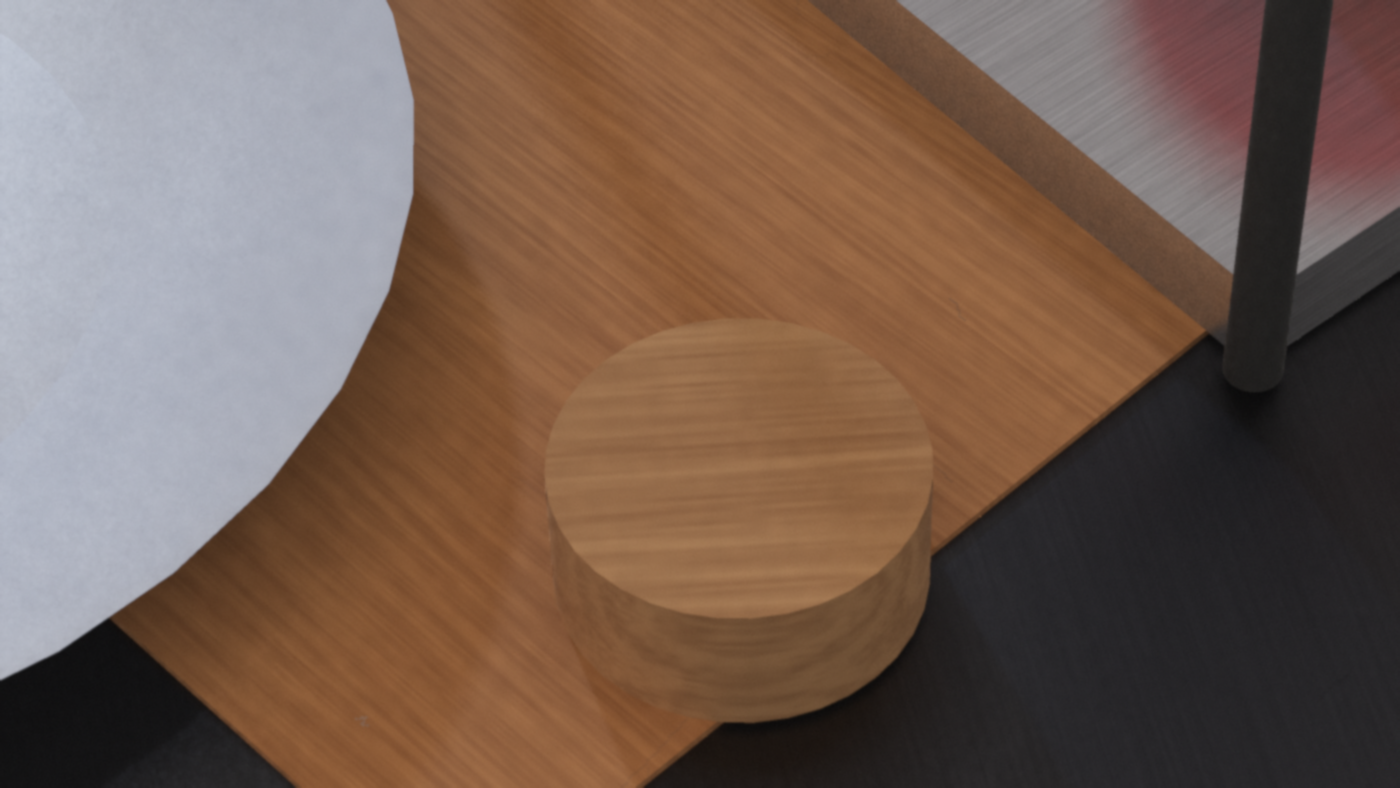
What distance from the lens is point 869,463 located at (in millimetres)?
502

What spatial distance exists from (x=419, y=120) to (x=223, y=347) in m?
0.06

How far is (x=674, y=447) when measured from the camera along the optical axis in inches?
19.86

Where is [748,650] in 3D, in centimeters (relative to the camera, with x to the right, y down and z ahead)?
(0.6, 3.2, 49.2)

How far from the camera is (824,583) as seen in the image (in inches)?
19.28

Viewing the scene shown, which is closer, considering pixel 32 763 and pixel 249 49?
pixel 32 763

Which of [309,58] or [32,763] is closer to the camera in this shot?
[32,763]

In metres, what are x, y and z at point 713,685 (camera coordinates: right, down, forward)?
(0.002, 0.037, 0.498)

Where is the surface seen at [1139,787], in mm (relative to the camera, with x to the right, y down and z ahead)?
(55, 49, 497)

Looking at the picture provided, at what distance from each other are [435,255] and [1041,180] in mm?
86

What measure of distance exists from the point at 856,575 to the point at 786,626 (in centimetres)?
1.1

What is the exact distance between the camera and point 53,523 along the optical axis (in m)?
0.51

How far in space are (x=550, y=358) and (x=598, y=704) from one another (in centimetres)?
5.9

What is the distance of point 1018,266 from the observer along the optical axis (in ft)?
1.81

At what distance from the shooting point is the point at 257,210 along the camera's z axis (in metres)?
0.55

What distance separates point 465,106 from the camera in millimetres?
576

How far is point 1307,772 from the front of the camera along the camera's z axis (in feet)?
1.63

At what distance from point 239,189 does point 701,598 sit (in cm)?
10.3

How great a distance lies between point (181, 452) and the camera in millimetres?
515

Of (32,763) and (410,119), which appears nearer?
(32,763)

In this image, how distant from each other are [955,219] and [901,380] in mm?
31
